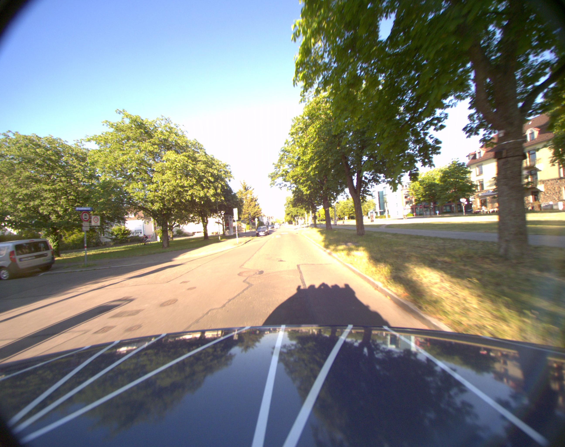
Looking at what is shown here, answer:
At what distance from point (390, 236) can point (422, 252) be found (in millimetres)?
5300

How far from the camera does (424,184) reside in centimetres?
4259

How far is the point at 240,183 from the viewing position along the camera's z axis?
218 ft

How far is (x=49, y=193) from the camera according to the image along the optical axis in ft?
52.7

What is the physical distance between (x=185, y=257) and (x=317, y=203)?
81.2 ft

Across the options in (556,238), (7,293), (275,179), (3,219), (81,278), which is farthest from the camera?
(275,179)

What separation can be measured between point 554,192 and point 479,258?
46.2 m

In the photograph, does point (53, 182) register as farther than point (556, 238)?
Yes

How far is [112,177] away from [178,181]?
5224 millimetres

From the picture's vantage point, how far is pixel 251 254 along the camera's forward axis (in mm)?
11100

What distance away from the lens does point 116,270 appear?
34.9 ft

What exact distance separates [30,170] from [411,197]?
91735mm

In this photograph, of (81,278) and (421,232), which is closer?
(81,278)

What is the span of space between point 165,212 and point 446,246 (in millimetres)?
20383

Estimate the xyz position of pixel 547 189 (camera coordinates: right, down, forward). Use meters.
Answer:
(43.18, -5.88, 32.42)

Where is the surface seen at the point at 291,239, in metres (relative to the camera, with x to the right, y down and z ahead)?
(0.77, 1.31, 19.35)

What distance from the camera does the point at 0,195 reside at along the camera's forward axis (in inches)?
554

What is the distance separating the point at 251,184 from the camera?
225 ft

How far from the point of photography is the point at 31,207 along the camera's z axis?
15.1 metres

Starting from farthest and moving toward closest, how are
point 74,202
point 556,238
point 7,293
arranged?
point 74,202
point 556,238
point 7,293

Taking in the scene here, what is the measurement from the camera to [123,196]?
13340 mm

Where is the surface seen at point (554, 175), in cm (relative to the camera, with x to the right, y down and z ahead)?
(4304, -794, 3148)

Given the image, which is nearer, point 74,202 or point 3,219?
point 3,219
